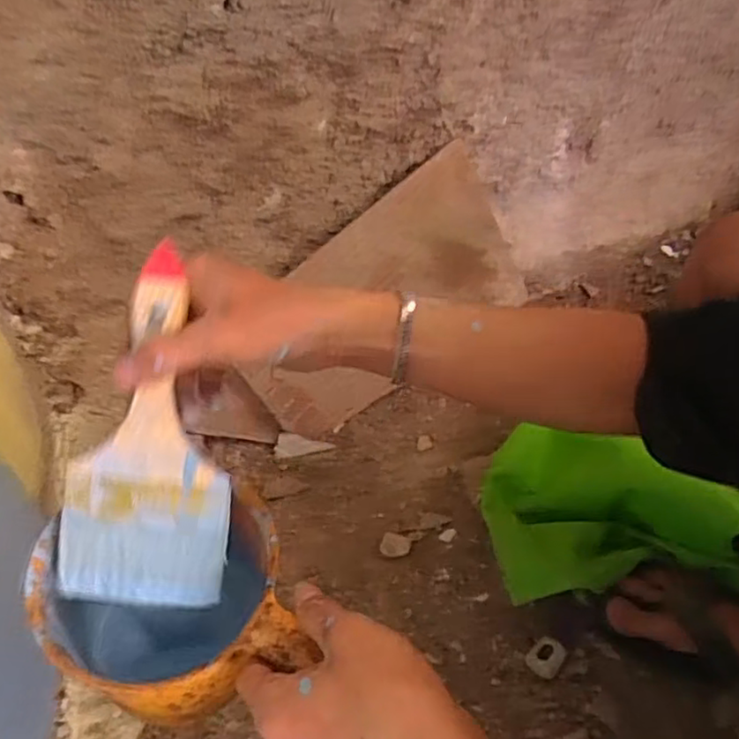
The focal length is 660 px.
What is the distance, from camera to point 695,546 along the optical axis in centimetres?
67.9

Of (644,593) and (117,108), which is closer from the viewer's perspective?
(117,108)

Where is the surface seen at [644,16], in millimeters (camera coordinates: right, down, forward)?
(372, -479, 906)

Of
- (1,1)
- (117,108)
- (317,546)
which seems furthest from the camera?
(317,546)

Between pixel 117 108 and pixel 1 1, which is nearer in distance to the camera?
pixel 1 1

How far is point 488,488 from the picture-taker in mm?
717

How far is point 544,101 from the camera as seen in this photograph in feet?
2.97

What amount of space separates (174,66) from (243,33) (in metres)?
0.08

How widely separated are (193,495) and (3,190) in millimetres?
438

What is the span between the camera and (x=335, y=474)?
849mm

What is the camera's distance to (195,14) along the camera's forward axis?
616 mm

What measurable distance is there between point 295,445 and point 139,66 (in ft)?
1.54

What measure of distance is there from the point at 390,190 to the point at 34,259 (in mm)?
428

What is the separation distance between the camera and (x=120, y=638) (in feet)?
1.47

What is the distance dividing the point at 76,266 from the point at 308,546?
40.7cm

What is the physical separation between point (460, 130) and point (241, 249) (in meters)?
0.32

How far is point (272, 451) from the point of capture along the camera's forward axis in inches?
33.67

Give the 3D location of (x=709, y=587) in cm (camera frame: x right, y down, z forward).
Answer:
(35.4, 22.7, 69.5)

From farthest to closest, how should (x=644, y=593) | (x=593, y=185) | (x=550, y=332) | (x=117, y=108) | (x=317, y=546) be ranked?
(x=593, y=185)
(x=317, y=546)
(x=644, y=593)
(x=117, y=108)
(x=550, y=332)

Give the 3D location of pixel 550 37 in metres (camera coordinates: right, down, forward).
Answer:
(0.228, -0.419, 0.841)

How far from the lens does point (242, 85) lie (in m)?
0.68

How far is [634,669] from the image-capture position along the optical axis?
68.4cm
